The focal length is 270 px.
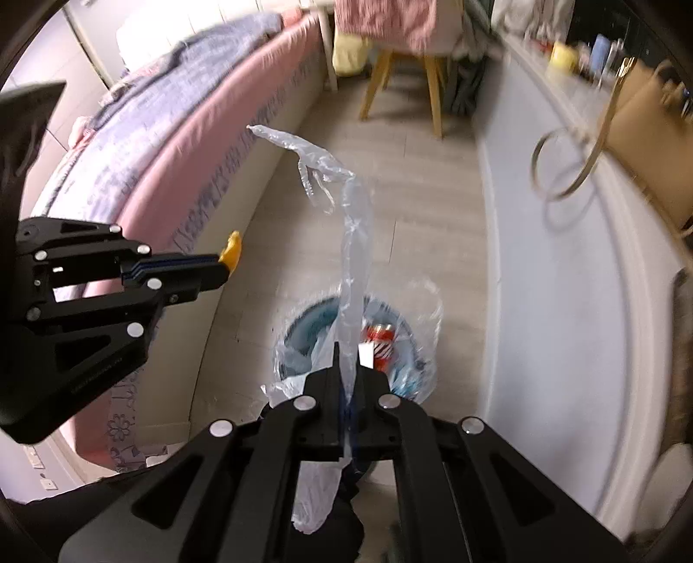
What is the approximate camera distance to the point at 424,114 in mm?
1035

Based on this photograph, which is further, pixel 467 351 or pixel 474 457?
pixel 467 351

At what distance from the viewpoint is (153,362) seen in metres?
0.504

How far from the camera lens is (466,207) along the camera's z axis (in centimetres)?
84.2

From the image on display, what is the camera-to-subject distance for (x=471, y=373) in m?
0.660

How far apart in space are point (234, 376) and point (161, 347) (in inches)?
9.53

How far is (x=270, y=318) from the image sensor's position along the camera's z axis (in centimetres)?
74.9

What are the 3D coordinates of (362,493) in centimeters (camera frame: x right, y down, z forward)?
(5.4, 58.1, 57.8)

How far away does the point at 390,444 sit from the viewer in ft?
0.206

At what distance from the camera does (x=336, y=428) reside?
68 millimetres

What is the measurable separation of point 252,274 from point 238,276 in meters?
0.050

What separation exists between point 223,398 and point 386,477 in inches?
20.68

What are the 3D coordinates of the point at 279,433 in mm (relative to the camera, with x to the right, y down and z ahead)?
(-17, 39, 62)

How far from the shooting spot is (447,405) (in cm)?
63.8

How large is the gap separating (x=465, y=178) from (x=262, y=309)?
87.5 centimetres

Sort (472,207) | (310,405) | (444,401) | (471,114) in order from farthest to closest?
(471,114) → (472,207) → (444,401) → (310,405)

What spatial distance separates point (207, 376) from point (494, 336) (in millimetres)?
873

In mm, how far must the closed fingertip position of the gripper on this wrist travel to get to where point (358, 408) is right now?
53

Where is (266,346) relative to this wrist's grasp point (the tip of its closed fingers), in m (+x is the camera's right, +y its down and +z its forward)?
(-0.222, 0.132, 0.594)

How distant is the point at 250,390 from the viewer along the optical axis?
2.243ft

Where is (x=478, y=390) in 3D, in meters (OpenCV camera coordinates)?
(0.385, 0.293, 0.639)

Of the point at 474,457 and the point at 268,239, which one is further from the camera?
the point at 268,239

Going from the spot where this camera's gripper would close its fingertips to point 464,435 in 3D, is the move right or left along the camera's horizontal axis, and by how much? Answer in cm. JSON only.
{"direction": "right", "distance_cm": 3.2}

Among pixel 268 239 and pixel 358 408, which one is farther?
pixel 268 239

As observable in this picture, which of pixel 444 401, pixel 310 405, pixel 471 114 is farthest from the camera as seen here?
pixel 471 114

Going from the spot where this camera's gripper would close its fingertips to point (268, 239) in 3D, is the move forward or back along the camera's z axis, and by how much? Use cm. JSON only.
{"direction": "forward", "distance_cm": 71.1}

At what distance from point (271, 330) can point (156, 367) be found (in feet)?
1.144
